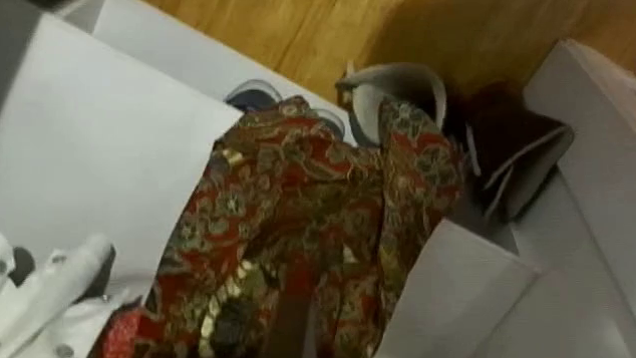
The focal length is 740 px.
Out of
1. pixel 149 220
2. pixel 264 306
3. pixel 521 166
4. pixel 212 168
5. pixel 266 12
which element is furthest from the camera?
pixel 266 12

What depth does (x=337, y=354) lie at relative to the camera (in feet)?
2.589

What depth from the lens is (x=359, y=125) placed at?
42.13 inches

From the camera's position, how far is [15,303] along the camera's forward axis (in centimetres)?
82.4

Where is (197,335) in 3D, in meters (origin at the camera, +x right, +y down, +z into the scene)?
(-0.125, 0.164, 0.767)

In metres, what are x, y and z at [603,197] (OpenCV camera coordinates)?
(0.352, 0.022, 0.884)

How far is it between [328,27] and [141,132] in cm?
48.5

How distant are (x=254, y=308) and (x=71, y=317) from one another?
0.697 feet

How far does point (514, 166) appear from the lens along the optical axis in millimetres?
1079

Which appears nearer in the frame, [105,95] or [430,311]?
[105,95]

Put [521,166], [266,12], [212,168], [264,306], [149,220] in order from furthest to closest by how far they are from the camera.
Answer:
1. [266,12]
2. [521,166]
3. [149,220]
4. [212,168]
5. [264,306]

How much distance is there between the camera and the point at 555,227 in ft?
3.209

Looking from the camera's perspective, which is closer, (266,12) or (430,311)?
(430,311)

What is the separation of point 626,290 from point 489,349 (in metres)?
0.288

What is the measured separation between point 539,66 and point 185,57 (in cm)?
62.1

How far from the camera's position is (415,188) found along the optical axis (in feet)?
3.092

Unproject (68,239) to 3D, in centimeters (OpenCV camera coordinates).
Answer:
(-32.9, 8.1, 99.9)

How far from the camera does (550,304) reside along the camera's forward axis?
2.920 ft

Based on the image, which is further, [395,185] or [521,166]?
[521,166]

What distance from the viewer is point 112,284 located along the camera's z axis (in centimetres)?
101.4

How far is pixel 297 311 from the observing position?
0.146 metres

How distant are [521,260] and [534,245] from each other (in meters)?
0.059

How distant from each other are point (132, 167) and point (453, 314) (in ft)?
1.531
